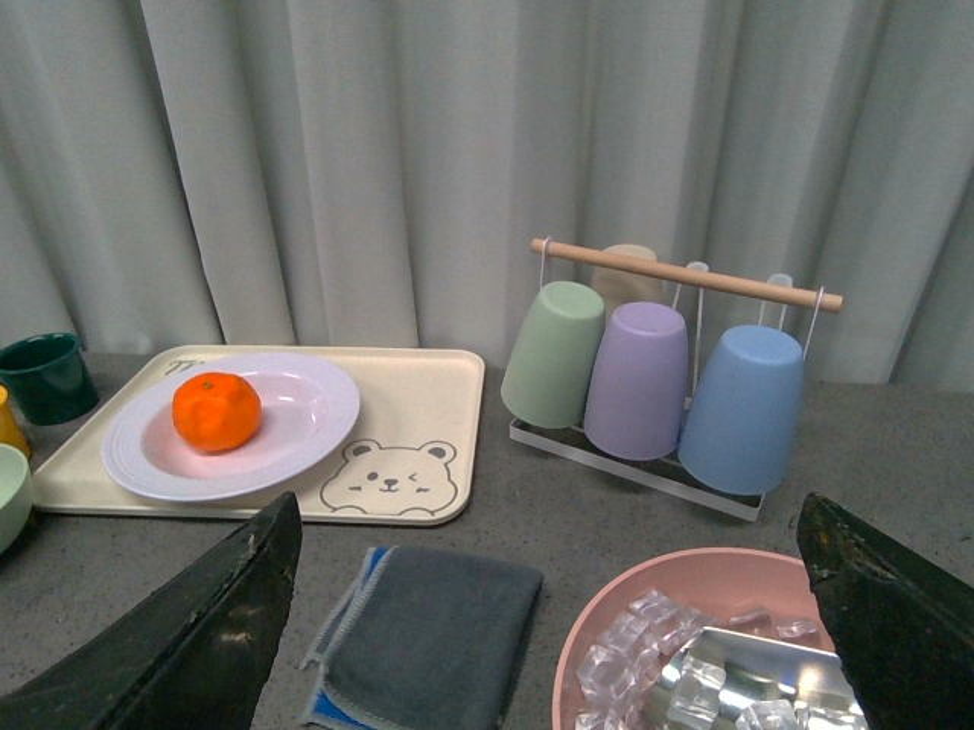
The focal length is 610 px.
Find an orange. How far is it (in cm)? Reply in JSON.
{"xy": [215, 406], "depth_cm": 53.0}
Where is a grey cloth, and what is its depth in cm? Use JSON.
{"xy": [417, 650], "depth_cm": 37.2}
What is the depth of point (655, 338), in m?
0.424
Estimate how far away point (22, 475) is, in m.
0.466
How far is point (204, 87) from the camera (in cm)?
53.6
